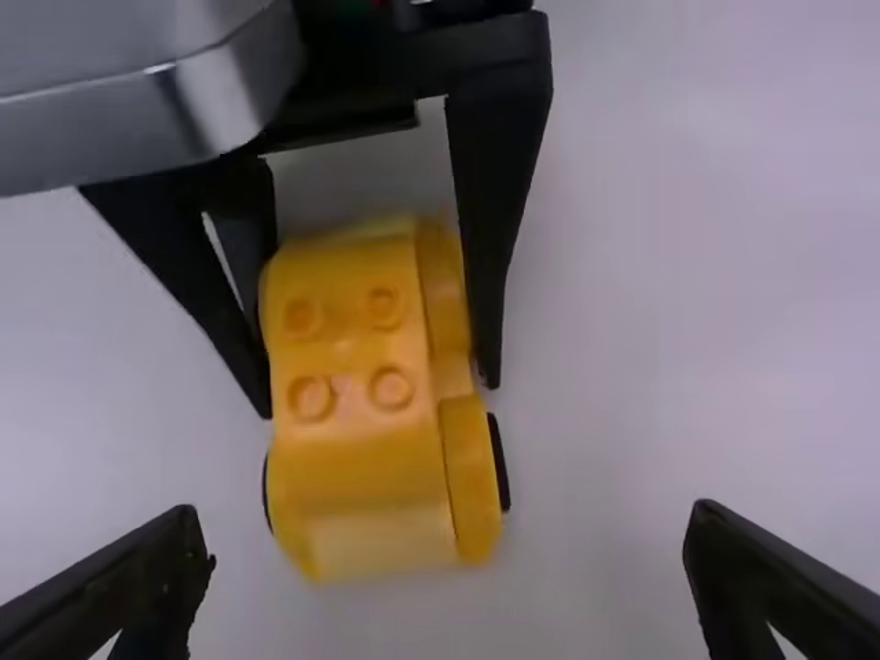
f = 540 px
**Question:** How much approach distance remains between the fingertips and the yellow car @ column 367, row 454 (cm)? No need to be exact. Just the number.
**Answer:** 2

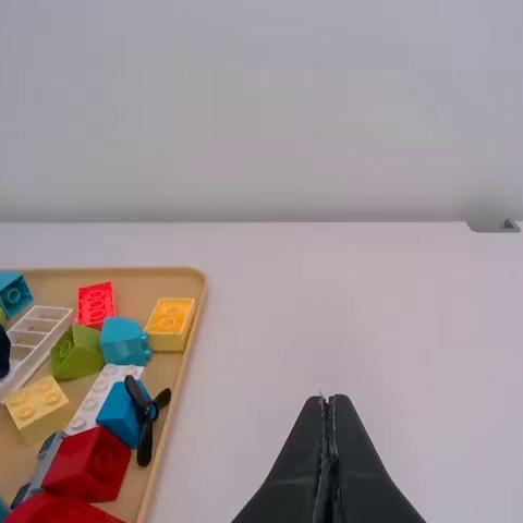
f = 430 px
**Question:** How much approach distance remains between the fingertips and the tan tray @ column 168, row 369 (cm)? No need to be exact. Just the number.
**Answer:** 20

